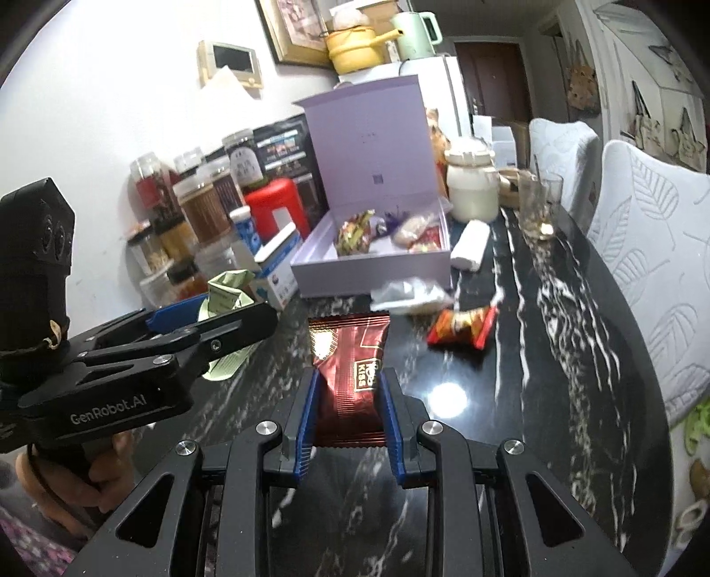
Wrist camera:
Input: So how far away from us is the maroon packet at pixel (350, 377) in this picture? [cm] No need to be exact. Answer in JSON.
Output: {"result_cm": 12}
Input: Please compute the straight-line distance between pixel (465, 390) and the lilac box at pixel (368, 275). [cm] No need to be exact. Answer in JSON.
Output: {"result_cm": 20}
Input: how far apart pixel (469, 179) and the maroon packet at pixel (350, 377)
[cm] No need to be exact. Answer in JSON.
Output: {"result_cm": 43}
